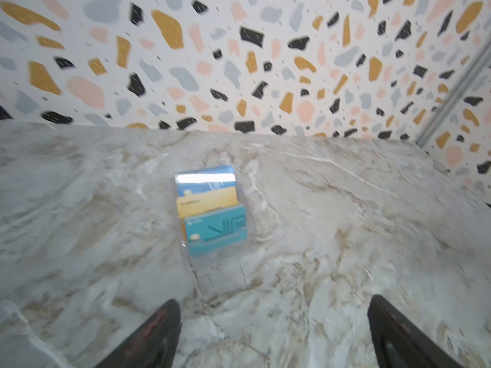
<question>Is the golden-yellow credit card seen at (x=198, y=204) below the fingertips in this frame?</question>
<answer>no</answer>
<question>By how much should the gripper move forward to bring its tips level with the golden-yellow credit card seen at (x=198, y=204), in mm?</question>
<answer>198 mm</answer>
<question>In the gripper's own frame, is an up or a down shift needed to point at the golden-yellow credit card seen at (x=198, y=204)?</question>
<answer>down</answer>
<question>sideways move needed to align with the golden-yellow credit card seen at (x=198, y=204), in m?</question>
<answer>left by 0.104 m</answer>
